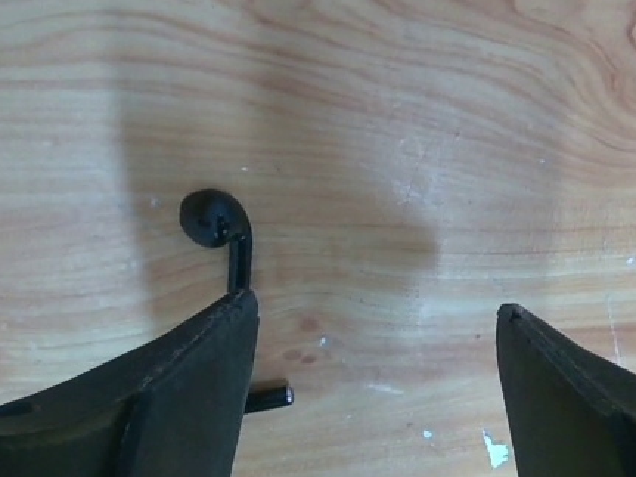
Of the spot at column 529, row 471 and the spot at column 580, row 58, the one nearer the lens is the spot at column 529, row 471.
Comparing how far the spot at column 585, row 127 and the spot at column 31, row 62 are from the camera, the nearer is the spot at column 31, row 62.
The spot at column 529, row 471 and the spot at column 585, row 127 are 10.5 cm apart.
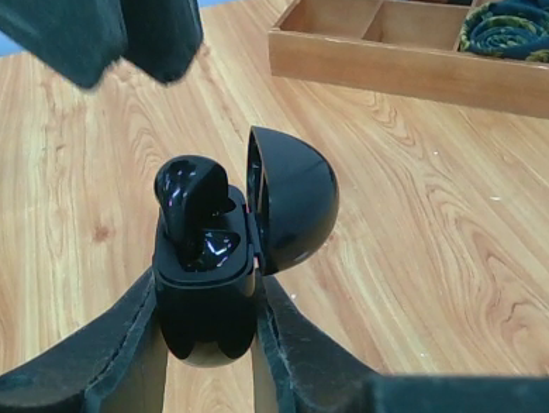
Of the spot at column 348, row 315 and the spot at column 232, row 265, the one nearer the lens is the spot at column 232, row 265.
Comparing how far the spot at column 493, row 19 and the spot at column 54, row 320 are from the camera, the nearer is the spot at column 54, row 320.
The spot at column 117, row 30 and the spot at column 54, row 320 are 32.3 cm apart.
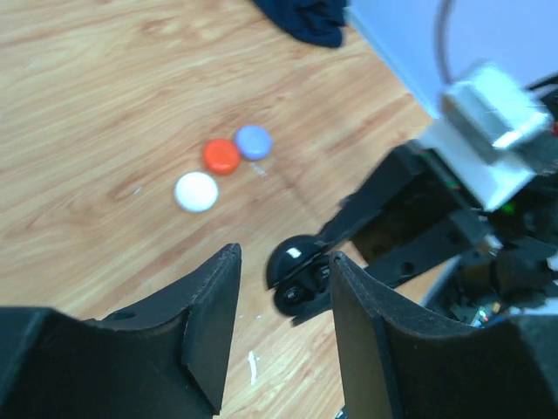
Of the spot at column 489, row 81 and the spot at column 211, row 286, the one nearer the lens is the spot at column 211, row 286.
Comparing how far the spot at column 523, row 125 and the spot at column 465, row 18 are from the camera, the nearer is the spot at column 523, row 125.
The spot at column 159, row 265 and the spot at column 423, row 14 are 65.8 cm apart.
